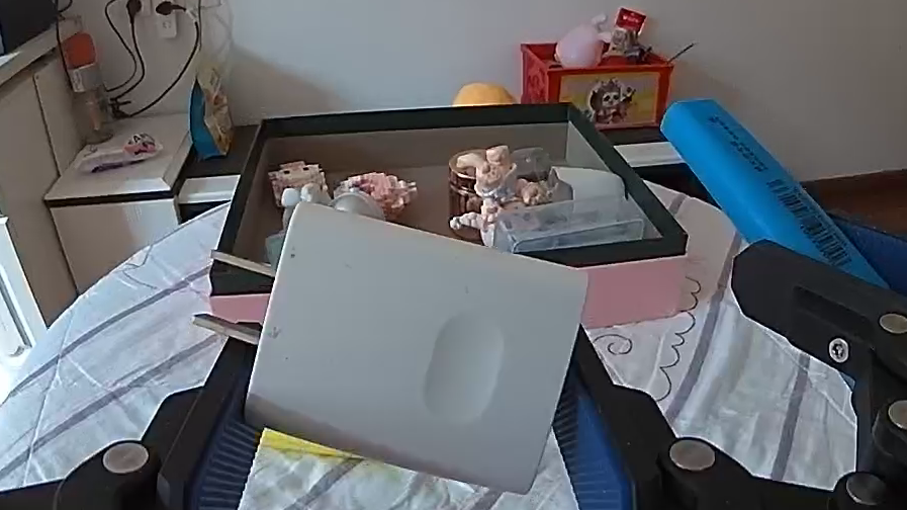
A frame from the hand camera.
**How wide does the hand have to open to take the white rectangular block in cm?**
around 4.9 centimetres

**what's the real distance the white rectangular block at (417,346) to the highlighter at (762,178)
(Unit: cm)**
around 9.9 centimetres

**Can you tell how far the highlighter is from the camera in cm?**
around 13.6 centimetres

